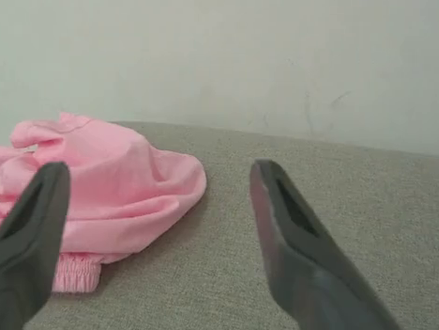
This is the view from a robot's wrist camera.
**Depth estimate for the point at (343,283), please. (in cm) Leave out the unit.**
7.3

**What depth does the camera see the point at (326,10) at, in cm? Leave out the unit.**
54.7

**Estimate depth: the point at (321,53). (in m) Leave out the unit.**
0.580

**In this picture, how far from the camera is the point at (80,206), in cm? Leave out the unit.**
31.6

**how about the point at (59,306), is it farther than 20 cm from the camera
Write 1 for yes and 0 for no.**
1

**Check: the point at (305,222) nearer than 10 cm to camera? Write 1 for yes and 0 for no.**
1

